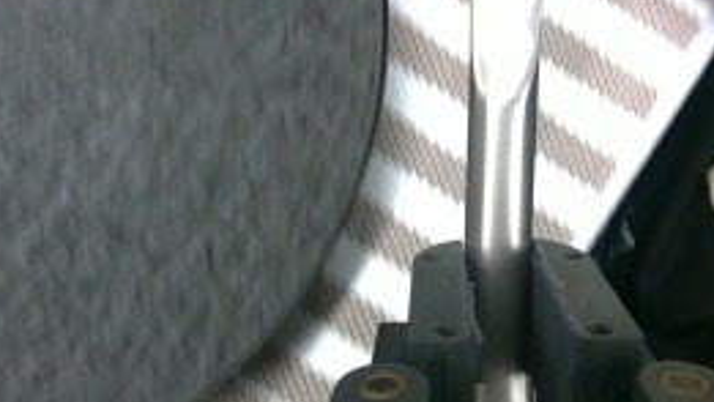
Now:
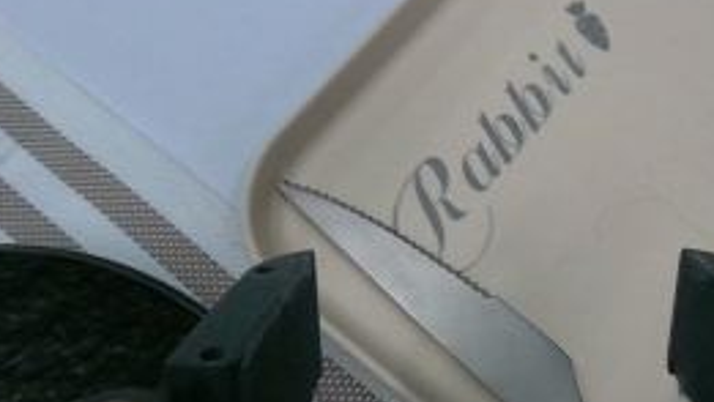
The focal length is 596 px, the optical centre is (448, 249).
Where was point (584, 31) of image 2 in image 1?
out of view
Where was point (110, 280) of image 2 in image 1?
out of view
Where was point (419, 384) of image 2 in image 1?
out of view
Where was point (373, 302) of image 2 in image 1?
out of view
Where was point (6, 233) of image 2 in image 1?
out of view
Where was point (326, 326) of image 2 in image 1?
out of view
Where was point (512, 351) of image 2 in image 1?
out of view
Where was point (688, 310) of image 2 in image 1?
on the gripper
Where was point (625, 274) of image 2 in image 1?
out of view
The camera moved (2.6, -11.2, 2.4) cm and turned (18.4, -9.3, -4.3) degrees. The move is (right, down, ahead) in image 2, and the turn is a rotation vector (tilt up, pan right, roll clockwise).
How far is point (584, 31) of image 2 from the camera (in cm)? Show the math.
Same point in image 1: out of view, so can't triangulate
Depth ≈ 19.3 cm
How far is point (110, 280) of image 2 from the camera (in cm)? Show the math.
Same point in image 1: out of view, so can't triangulate
Depth ≈ 15.3 cm
